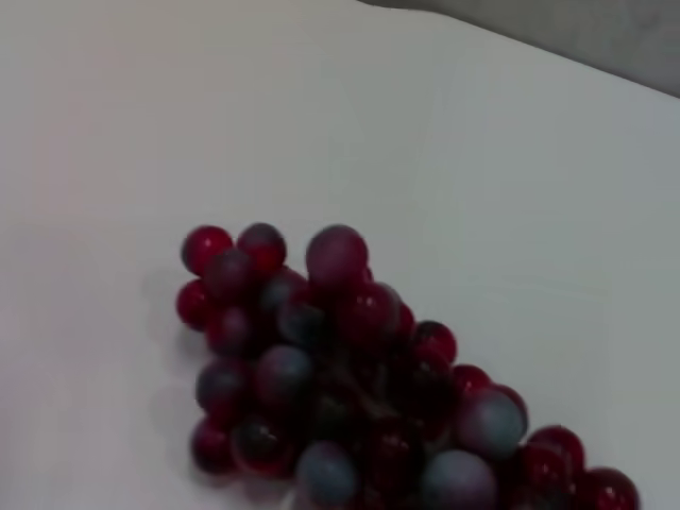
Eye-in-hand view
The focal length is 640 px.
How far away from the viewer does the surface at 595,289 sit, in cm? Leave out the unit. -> 30
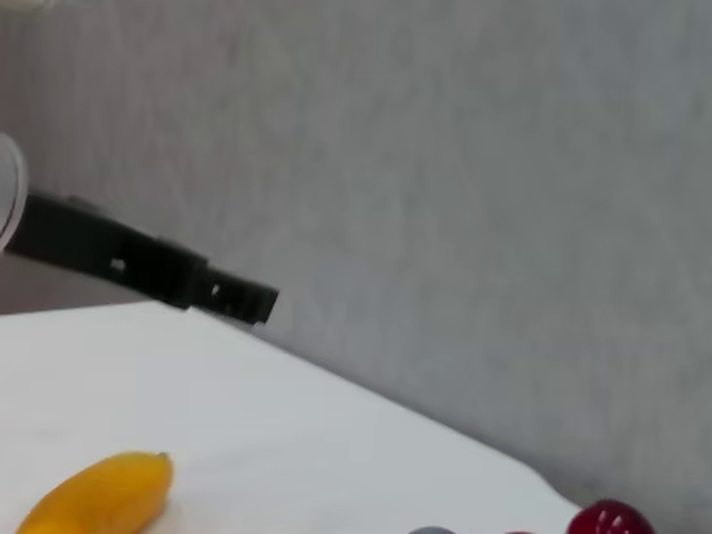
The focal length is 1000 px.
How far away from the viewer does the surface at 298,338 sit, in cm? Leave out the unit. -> 84
